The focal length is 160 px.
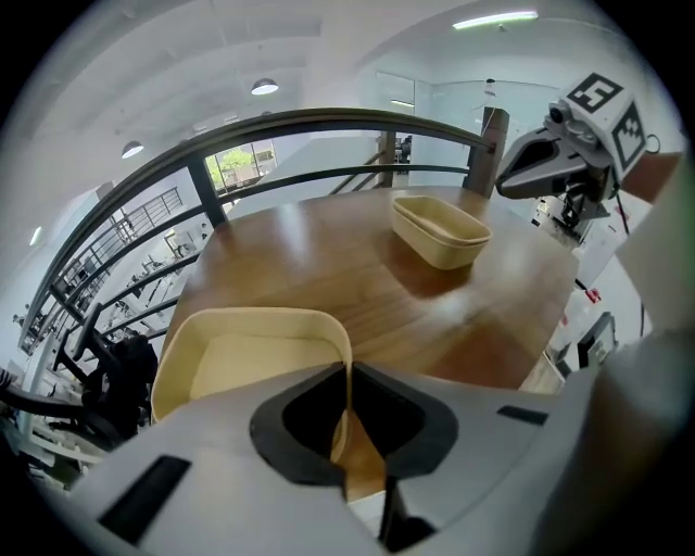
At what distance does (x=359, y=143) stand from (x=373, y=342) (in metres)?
2.517

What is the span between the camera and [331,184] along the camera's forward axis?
203.7 cm

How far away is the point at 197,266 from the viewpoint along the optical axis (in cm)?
27.0

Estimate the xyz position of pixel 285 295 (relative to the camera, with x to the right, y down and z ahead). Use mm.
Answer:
(-81, 18, 206)

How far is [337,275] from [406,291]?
0.315 feet

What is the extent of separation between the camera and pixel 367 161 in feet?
6.429

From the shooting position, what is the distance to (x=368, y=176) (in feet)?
7.080

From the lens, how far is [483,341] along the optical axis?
14.3 centimetres

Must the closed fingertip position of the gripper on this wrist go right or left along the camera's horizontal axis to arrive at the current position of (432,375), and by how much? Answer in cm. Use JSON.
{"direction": "right", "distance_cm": 7.0}

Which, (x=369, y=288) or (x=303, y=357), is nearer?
(x=303, y=357)

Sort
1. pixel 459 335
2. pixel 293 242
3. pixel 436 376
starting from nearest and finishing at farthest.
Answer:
pixel 436 376
pixel 459 335
pixel 293 242

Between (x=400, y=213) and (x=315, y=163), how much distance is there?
2.105 meters

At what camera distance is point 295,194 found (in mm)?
1918

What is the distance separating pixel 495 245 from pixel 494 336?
0.778ft

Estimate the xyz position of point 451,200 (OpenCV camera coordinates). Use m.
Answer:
(0.353, -0.277, 0.469)

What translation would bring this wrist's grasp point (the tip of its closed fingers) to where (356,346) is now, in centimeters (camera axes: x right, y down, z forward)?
(0.1, 1.0, 4.4)

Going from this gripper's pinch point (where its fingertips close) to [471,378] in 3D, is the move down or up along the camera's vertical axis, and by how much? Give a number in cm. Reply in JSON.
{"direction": "down", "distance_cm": 3.8}

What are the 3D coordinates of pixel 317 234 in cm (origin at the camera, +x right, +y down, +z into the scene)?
(-5.9, -9.5, 31.6)

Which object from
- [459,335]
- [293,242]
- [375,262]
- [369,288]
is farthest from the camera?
[293,242]

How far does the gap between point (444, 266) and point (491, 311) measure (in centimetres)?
8.9

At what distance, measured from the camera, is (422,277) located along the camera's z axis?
217mm

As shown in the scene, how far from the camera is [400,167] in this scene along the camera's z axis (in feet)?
2.213

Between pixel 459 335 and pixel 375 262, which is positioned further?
pixel 375 262

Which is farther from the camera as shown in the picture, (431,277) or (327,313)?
(431,277)

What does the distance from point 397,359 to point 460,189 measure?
2.680 feet

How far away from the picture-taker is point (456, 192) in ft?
1.812

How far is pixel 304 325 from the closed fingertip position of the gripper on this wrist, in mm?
57
